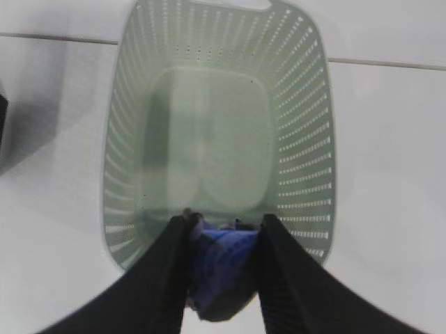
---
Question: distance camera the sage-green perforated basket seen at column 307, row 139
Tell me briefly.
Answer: The camera is 0.277 meters from the sage-green perforated basket seen at column 307, row 139.

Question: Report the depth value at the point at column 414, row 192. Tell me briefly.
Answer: Estimated at 0.340 meters.

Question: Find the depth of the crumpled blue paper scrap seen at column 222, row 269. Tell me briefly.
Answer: Somewhere near 0.099 meters.

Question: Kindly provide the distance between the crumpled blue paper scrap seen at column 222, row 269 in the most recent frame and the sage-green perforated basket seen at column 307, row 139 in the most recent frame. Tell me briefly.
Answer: Looks like 0.196 meters.

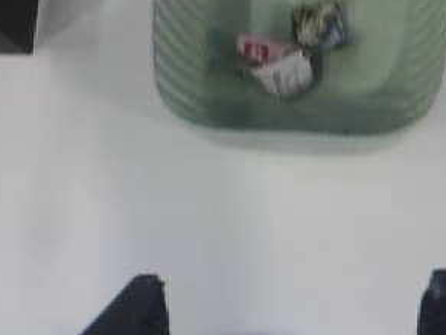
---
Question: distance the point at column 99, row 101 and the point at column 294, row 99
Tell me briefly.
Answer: I get 0.123 meters.

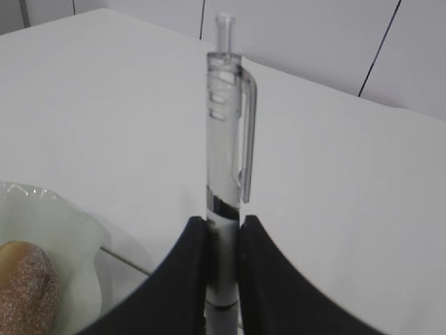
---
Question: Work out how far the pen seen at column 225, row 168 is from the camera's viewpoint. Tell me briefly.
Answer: Somewhere near 0.104 meters.

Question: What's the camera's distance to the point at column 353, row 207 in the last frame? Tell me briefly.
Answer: I'd estimate 0.454 meters.

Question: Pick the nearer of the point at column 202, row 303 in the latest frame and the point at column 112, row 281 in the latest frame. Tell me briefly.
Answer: That would be the point at column 202, row 303 in the latest frame.

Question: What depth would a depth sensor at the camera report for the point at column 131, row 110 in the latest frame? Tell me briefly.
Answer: 0.561 meters, roughly.

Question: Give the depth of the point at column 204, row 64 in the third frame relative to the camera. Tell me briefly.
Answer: Looks like 0.743 meters.

